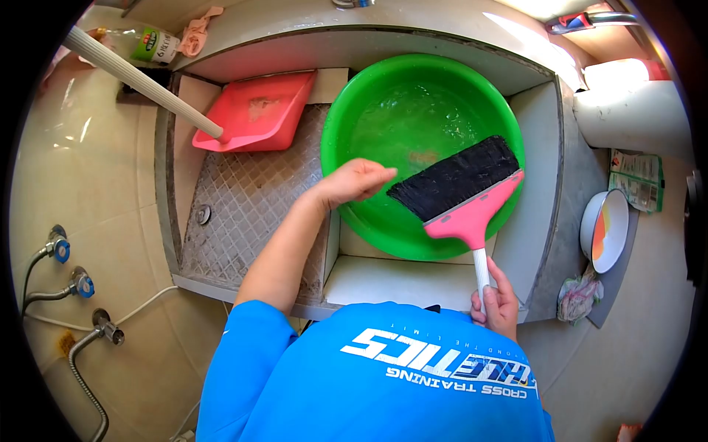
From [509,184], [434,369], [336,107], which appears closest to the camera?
[434,369]

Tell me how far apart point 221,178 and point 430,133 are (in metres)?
0.453

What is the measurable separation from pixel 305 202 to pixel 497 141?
1.045ft

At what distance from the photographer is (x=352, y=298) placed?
0.388 m

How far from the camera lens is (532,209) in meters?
0.357

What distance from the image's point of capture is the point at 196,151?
40.5cm

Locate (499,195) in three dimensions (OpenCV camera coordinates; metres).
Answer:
(0.212, -0.049, 0.287)

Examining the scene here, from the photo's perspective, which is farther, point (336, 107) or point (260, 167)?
point (260, 167)

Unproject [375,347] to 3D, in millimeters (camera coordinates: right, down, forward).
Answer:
(16, 104, 178)

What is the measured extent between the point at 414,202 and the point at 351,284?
0.208 metres

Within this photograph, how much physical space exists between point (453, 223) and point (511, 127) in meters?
0.234

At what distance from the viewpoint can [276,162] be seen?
421 millimetres

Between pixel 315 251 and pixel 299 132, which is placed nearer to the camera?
pixel 315 251

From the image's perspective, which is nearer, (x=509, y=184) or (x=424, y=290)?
(x=509, y=184)

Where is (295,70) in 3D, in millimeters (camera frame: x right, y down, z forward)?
(-138, -358, 407)

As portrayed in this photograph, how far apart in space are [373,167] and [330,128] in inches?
4.35

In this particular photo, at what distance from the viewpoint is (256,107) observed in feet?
1.372

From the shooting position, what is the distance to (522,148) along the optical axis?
1.068ft

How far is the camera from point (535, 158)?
13.75 inches

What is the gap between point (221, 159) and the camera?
17.02 inches

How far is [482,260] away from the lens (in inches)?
11.62

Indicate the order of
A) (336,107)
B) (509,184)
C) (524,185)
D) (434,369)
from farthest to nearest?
(524,185) > (336,107) > (509,184) > (434,369)

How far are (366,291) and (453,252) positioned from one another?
0.577 feet
